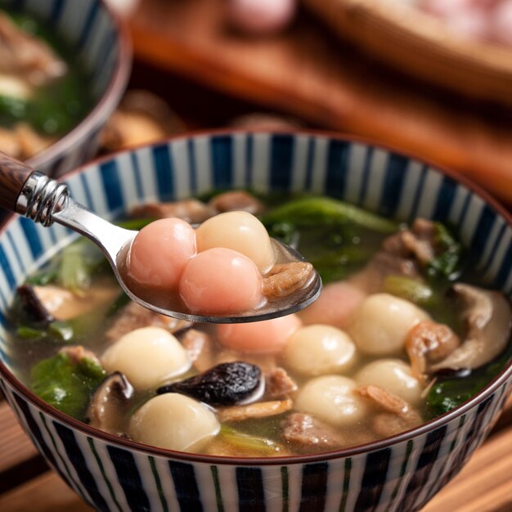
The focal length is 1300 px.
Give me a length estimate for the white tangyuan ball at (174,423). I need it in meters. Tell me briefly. Somewhere around 0.025 meters.
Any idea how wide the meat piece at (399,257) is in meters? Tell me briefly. 0.016 meters, roughly.
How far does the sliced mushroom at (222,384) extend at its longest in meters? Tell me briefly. About 0.031 meters.
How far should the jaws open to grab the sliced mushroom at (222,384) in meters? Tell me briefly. Around 0.012 meters, I'd say.
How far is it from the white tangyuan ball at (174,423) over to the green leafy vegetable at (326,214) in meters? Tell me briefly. They're about 0.112 meters apart.
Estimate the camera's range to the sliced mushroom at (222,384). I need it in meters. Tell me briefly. About 0.369 meters from the camera.
